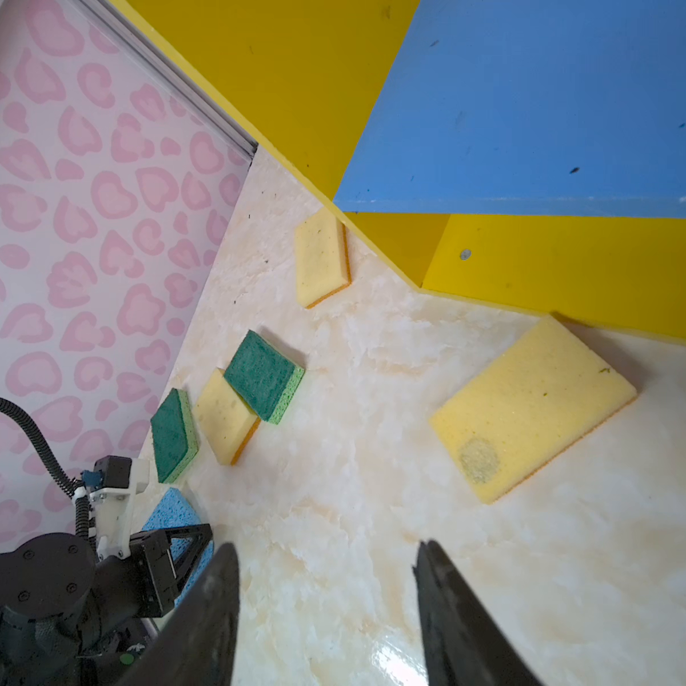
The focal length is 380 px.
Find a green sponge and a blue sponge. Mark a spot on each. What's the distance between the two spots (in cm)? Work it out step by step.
Green sponge: pixel (262, 375), depth ≈ 46.0 cm
Blue sponge: pixel (174, 513), depth ≈ 49.7 cm
Gap in the image plane ≈ 20.8 cm
Depth gap = 49.7 - 46.0 = 3.7 cm
Straight-line distance = sqrt(gap in the image plane^2 + depth gap^2) = sqrt(20.8^2 + 3.7^2) = 21.1 cm
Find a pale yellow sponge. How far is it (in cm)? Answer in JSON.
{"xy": [547, 389], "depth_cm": 25.4}
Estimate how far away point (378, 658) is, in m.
0.289
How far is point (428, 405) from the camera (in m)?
0.331
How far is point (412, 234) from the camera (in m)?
0.335
